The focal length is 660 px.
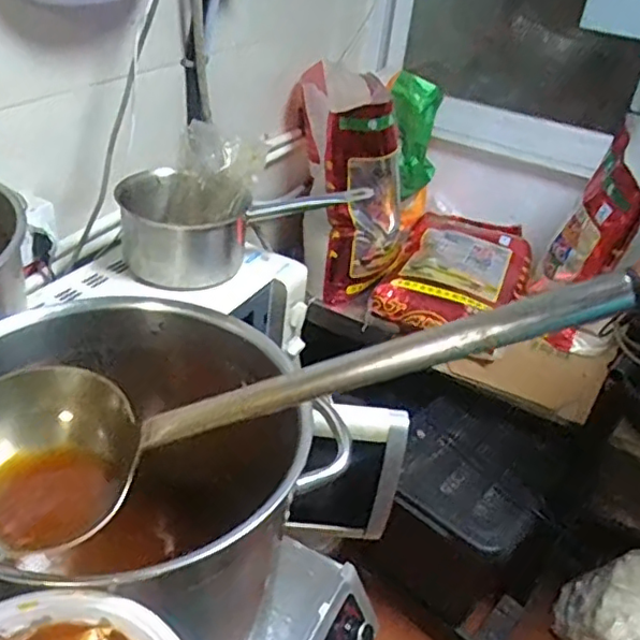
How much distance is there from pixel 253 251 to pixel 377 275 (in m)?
0.724

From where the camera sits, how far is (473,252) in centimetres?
193.9

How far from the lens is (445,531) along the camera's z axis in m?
1.474

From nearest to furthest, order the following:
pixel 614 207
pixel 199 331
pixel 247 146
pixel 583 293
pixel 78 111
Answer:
1. pixel 583 293
2. pixel 199 331
3. pixel 247 146
4. pixel 78 111
5. pixel 614 207

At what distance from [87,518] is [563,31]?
1.697 m

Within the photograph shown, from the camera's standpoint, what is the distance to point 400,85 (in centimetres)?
161.0

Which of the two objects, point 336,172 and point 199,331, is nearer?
point 199,331

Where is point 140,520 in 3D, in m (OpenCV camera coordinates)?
(-0.202, 0.225, 0.740)

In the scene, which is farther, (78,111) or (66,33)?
(78,111)

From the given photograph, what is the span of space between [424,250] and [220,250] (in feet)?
3.355

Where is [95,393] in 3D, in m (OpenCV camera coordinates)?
(-0.148, 0.048, 0.434)

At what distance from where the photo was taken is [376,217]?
1721 mm

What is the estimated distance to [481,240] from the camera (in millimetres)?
1984

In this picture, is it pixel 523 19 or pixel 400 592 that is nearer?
pixel 400 592

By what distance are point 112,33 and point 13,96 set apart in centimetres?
18.8

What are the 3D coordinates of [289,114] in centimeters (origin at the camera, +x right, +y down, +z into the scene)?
(-7.9, -53.3, 170.9)

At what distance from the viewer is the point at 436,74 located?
2.236m

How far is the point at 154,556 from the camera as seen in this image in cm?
73.9

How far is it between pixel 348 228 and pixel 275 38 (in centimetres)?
48.6

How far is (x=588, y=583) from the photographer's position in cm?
162.1

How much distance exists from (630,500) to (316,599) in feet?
4.211

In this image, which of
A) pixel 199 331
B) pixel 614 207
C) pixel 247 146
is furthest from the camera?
pixel 614 207

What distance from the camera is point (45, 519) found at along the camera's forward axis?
0.395m
